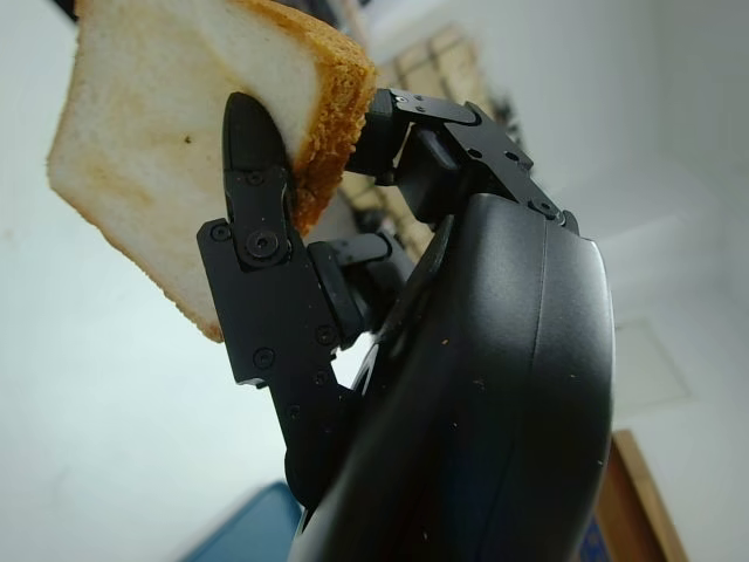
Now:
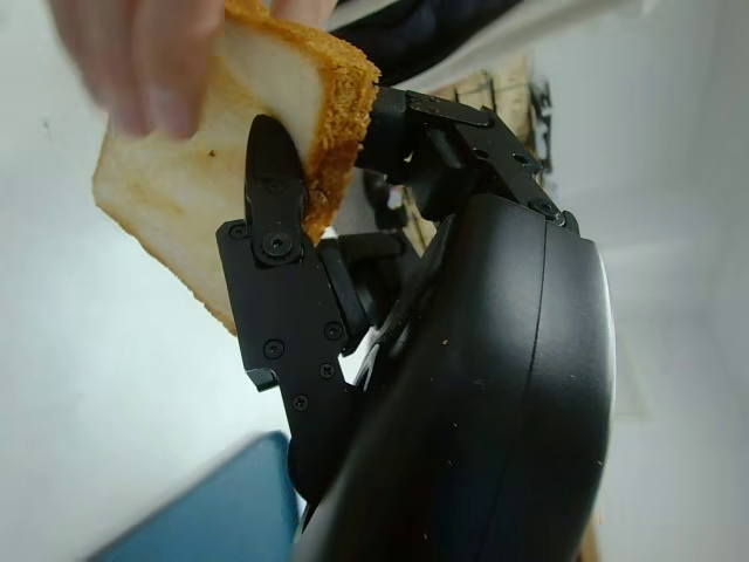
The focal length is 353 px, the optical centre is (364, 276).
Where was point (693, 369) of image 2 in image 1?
[723, 339]
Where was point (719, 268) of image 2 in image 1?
[720, 233]
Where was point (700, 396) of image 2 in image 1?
[738, 365]
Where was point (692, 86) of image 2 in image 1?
[643, 68]
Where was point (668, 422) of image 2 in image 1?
[713, 399]
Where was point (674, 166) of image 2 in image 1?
[648, 146]
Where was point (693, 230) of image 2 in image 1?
[683, 201]
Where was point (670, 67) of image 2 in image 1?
[617, 56]
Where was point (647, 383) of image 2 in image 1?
[681, 363]
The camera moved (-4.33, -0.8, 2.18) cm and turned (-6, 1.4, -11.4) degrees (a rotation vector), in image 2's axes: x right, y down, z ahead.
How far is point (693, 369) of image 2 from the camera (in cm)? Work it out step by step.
Match in image 1: (723, 339)
Lens distortion: too large to triangulate
Estimated depth ≈ 311.6 cm
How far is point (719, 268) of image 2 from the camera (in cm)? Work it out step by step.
Match in image 1: (720, 233)
Lens distortion: too large to triangulate
Estimated depth ≈ 296.7 cm
